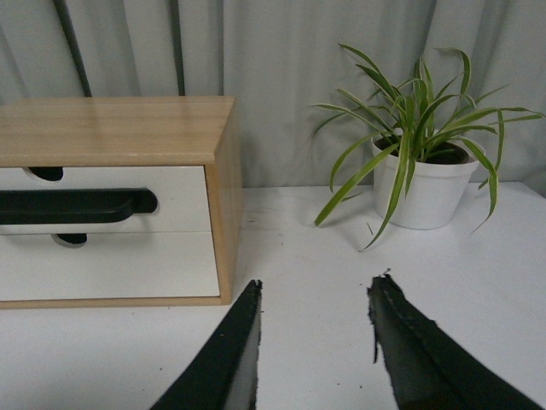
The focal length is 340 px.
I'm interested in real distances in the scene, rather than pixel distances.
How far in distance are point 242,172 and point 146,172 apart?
37.4 centimetres

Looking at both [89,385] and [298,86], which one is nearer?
[89,385]

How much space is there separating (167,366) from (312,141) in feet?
1.524

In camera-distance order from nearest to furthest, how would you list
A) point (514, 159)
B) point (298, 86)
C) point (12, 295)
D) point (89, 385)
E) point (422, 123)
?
point (89, 385), point (12, 295), point (422, 123), point (298, 86), point (514, 159)

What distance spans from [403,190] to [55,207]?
18.68 inches

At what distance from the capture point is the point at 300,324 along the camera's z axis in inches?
16.40

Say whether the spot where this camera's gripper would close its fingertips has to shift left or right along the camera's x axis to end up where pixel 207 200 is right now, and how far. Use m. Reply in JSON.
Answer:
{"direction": "left", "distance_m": 0.077}

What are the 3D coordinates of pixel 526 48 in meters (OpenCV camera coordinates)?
(0.419, -0.266, 0.557)

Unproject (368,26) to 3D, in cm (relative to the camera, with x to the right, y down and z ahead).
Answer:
(15.6, -29.9, 55.1)

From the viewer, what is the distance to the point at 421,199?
54.5 cm

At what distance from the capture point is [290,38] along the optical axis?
1.835 ft

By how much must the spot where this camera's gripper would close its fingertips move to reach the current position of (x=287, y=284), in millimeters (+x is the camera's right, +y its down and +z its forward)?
(13, 83, 376)

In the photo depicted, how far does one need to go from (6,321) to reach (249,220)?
37.2 centimetres

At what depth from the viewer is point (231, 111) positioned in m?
0.478

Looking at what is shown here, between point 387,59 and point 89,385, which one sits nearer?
point 89,385

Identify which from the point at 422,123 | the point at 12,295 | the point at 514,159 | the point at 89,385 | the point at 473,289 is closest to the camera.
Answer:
the point at 89,385

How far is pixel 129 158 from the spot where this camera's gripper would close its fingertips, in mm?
284

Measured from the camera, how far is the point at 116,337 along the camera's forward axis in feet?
1.309

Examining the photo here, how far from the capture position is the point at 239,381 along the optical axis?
0.247 feet

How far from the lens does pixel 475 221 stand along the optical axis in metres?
0.606

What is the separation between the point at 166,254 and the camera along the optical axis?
0.393m

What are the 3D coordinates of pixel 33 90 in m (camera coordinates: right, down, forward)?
(-0.413, -0.206, 0.581)

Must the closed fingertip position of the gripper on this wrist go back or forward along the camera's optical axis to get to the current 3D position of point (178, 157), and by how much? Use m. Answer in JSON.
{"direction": "forward", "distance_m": 0.232}

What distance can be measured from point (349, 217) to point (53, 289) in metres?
0.468

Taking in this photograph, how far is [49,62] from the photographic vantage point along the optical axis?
0.557m

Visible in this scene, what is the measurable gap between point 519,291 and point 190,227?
44.4 cm

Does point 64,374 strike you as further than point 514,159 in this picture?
No
